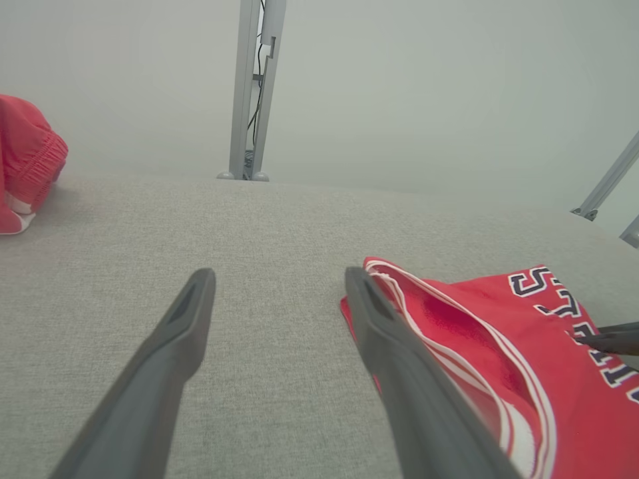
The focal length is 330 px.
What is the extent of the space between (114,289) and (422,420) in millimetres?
228

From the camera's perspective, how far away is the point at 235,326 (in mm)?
221

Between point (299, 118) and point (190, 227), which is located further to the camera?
point (299, 118)

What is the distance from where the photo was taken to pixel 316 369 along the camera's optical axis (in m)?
0.212

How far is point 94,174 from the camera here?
358 millimetres

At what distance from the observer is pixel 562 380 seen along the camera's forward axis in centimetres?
23.1

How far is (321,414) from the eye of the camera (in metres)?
0.191

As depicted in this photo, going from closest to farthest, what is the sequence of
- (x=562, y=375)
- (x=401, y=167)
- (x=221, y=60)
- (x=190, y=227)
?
(x=562, y=375) → (x=190, y=227) → (x=221, y=60) → (x=401, y=167)

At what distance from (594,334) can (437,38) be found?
0.580m

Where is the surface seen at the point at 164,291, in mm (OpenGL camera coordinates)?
(-112, -38, -230)

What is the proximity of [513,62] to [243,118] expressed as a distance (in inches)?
22.15

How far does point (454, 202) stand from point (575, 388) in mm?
318

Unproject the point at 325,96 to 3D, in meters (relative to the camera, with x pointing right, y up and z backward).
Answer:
(0.012, 0.283, -0.654)

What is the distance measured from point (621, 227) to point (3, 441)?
1.285m

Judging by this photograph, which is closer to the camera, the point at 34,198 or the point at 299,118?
the point at 34,198

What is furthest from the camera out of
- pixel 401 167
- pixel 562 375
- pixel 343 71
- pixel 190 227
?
pixel 401 167

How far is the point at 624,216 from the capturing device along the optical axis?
0.952 metres

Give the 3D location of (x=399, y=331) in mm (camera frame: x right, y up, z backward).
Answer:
(19, -22, -81)

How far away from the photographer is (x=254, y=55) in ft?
1.873

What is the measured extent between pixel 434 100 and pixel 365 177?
0.215 meters

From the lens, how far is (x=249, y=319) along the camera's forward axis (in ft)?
0.750

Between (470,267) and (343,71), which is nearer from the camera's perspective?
(470,267)

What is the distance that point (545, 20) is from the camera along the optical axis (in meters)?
0.654
